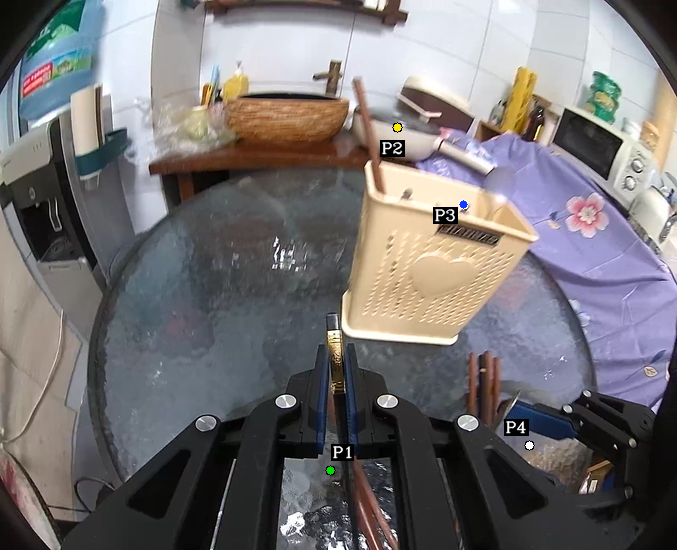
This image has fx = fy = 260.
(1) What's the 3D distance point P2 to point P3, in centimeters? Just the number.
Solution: 52.1
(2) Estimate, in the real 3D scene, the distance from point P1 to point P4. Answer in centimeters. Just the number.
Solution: 22.3
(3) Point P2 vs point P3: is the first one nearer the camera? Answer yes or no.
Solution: No
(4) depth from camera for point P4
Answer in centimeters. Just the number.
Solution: 18.7
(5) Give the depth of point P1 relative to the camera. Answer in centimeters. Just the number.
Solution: 17.1
